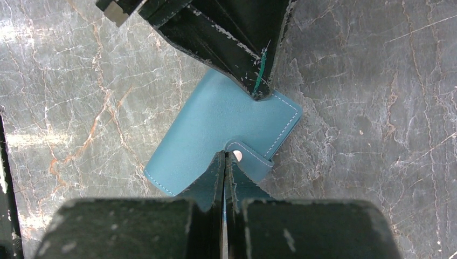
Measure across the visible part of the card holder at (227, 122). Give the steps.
Real span: about 7.5 cm
Opposite edges: (178, 115), (268, 172)
Span in the image = sqrt((268 - 178)^2 + (172 - 115)^2) = 107 px
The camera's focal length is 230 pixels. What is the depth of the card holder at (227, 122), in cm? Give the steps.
Distance from the camera = focal length * real span / span in the image = 230 * 7.5 / 107 = 16.1 cm
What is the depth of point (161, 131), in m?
0.19
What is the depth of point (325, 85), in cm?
17.7
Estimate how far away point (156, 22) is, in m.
0.10
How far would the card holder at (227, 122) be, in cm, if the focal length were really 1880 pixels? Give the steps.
Distance from the camera = focal length * real span / span in the image = 1880 * 7.5 / 107 = 131.8 cm
